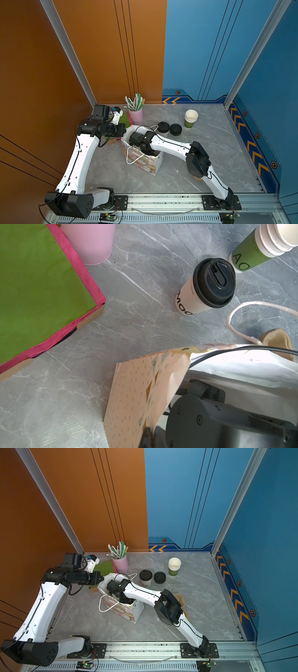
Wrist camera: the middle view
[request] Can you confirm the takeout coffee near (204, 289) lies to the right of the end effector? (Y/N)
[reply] Y
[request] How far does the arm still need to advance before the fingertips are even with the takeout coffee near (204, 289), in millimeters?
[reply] ~244 mm
